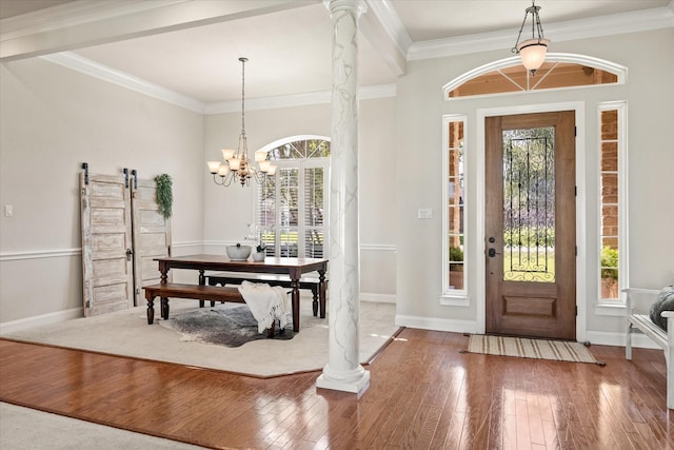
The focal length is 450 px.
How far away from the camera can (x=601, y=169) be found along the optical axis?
14.7 ft

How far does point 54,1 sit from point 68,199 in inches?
91.0

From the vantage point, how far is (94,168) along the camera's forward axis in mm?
5805

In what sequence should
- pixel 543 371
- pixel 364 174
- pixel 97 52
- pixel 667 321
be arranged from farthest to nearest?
1. pixel 364 174
2. pixel 97 52
3. pixel 543 371
4. pixel 667 321

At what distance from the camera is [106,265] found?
5.86 metres

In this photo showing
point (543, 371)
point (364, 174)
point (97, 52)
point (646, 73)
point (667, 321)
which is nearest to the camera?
point (667, 321)

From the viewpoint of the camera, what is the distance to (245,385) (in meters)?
3.33

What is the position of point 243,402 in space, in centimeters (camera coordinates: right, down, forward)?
(-62, 118, 302)

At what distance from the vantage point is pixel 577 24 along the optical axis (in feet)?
14.6

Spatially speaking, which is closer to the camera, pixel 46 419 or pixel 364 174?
pixel 46 419

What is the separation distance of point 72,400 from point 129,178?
12.6 feet

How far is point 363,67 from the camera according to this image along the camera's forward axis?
5.88m

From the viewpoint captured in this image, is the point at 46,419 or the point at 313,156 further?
the point at 313,156

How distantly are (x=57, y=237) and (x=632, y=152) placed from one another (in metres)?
6.25

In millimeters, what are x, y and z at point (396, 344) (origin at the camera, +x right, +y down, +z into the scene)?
(583, 1165, 4453)

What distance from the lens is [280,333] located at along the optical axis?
4.74 m

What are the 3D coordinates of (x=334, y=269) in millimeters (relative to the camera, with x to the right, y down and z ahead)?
(-19, 323, 3322)

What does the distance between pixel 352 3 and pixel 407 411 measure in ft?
9.30

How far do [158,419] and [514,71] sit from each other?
14.9ft

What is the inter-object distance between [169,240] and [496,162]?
4852 millimetres

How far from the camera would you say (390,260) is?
6.64m

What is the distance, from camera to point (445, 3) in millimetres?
4066

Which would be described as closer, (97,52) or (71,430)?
(71,430)
